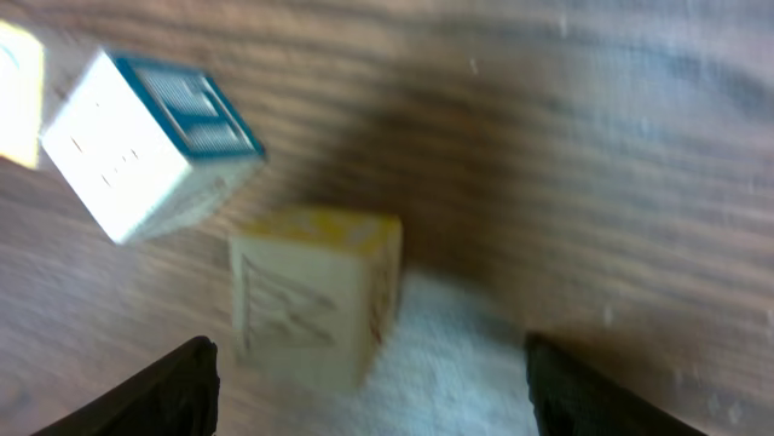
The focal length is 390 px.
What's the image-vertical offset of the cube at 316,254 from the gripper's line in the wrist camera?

3.4 centimeters up

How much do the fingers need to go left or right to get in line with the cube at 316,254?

1.2 centimeters left

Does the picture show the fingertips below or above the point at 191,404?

above

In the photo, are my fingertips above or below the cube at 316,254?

below

